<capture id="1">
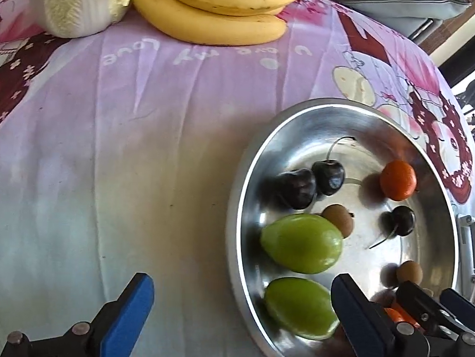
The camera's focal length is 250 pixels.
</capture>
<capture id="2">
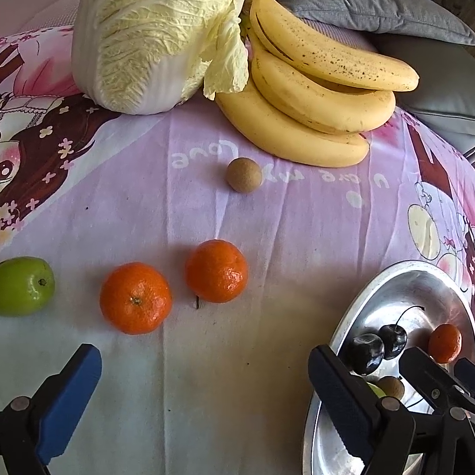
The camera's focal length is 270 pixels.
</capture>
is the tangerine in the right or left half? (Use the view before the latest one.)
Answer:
Right
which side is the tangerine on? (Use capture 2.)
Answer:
Left
